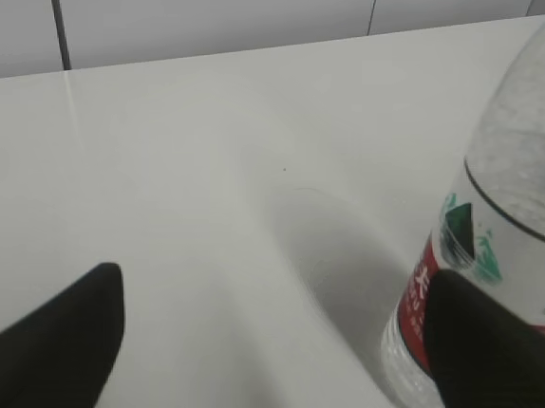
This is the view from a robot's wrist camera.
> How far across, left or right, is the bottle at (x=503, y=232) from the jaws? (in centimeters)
7 centimeters right
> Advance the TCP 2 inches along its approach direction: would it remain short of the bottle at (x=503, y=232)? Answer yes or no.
No
